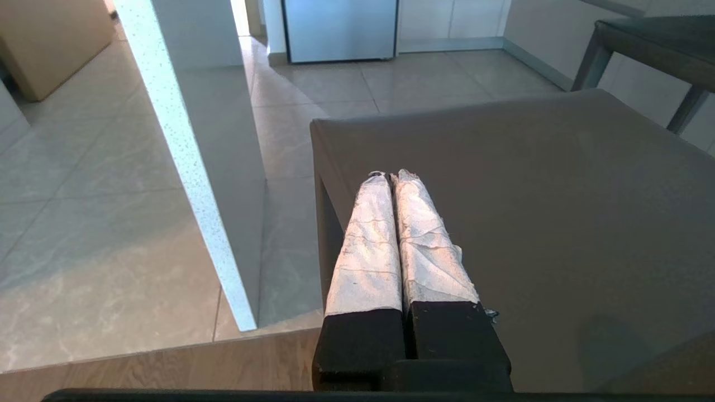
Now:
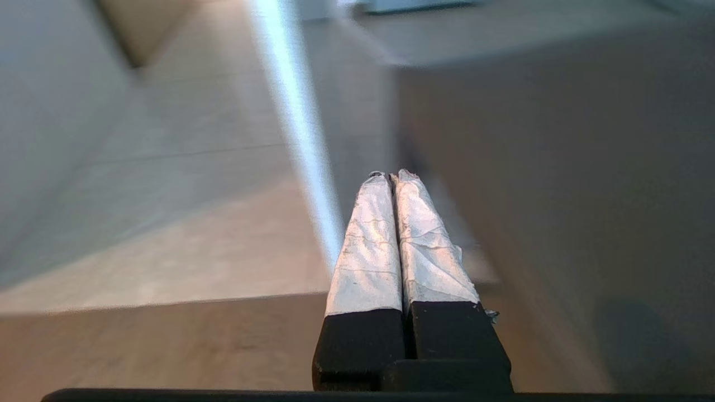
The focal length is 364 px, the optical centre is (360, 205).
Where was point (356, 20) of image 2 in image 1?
[276, 69]
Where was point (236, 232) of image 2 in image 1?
[133, 280]
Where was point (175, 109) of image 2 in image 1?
[74, 149]
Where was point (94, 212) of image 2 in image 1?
out of view
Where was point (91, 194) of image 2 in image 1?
out of view
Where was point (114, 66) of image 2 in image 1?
[0, 100]
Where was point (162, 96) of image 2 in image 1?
[60, 134]
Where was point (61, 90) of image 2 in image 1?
out of view
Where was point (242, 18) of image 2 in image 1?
hidden
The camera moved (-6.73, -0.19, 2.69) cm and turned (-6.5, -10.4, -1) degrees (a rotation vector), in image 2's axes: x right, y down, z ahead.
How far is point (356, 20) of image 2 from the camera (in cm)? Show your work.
Match in image 1: (276, 69)
Lens distortion: small
Without the rotation = (276, 69) rotated by (6.5, 10.4, 1) degrees = (344, 23)
Shift in x = 344 − 356 = -12 px
Pixels from centre = 344 − 360 = -16 px
Depth = (focal length × move right − pixels from centre × move ahead) / shift = (364 × (-6.73) − (-16) × 2.69) / (-12) = (-2449.72 − (-43.04)) / (-12) = -2406.68 / (-12) = 200.6 cm
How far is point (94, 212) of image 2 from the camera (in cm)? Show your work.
Match in image 1: out of view, so can't triangulate
Depth ≈ 115.2 cm
